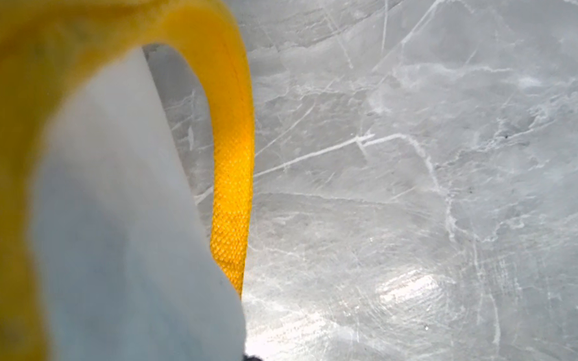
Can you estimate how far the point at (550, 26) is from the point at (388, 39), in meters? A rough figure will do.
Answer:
roughly 0.08 m
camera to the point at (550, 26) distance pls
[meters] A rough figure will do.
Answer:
roughly 0.23 m
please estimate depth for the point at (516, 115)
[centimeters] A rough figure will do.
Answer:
roughly 23 cm
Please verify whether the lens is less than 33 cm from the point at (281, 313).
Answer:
yes
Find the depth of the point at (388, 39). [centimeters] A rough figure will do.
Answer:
roughly 22 cm
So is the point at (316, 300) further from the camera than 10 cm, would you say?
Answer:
yes
